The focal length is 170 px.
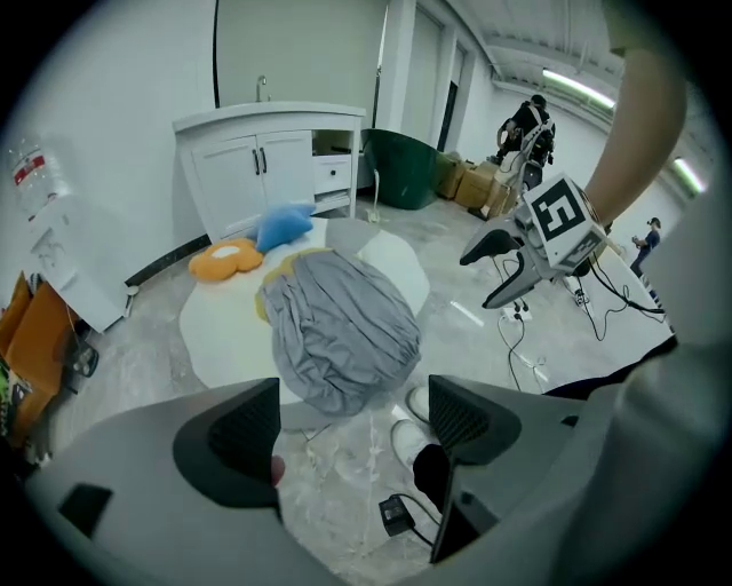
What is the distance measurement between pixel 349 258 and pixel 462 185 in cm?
219.8

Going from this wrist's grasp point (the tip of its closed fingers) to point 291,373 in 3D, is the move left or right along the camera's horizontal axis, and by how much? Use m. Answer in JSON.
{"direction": "left", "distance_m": 0.179}

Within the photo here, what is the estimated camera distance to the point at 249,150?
0.561 metres

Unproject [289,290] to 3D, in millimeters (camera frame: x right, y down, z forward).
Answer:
(-217, -10, 488)

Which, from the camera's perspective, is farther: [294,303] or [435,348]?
[435,348]

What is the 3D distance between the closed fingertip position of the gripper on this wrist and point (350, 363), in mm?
337

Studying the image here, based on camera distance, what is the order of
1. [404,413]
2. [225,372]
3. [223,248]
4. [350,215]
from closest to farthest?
1. [225,372]
2. [404,413]
3. [223,248]
4. [350,215]

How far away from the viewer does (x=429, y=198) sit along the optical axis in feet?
5.488

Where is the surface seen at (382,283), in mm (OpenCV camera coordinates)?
(61, -33, 549)

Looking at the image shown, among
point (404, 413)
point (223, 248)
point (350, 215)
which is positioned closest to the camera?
point (404, 413)

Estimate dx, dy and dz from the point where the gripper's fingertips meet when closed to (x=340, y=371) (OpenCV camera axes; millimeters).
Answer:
(-66, 142, 300)

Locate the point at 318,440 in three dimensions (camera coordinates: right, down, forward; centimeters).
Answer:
(-13.7, 45.1, 42.8)

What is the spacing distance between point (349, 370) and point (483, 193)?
8.086ft

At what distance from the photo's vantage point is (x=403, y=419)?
0.489 m

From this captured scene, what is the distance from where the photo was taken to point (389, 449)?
16.79 inches

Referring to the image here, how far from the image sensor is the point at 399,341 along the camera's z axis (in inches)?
17.79

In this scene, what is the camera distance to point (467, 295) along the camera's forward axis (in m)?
0.894

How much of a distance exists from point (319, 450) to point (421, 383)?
0.410 m

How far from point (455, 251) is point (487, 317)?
60.4 cm

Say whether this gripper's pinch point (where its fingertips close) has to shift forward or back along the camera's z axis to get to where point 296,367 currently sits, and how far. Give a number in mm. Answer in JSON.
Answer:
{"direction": "forward", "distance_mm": 269}

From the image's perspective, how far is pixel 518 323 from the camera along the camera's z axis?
2.532 feet

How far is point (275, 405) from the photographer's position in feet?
0.233

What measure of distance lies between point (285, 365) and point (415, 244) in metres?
1.132

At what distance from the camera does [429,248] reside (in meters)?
1.177

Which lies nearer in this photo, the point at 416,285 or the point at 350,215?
the point at 416,285

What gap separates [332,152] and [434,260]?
96.1 cm

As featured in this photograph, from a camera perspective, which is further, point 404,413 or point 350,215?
point 350,215
